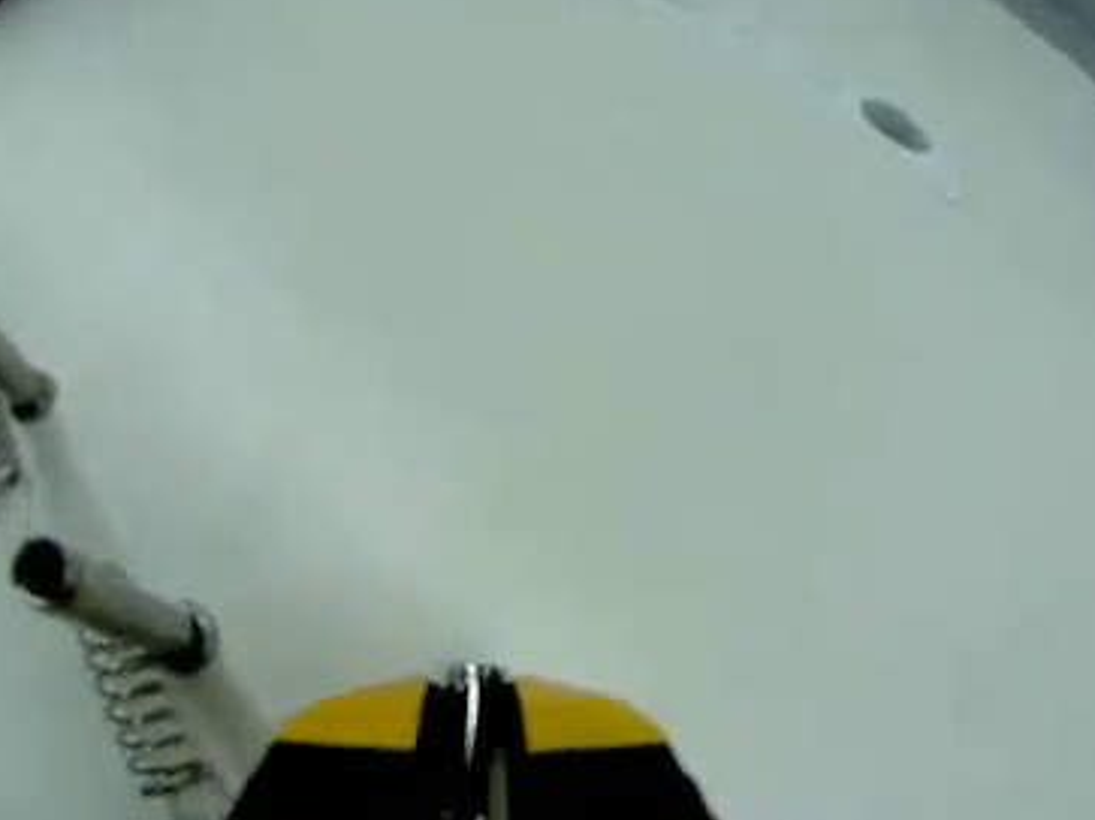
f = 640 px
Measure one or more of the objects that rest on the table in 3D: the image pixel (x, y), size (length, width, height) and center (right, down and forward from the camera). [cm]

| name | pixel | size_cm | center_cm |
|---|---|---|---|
| metal cylinder | [98, 595] | [1.3, 1.2, 5.8] | [-7.2, 3.9, 9.1] |

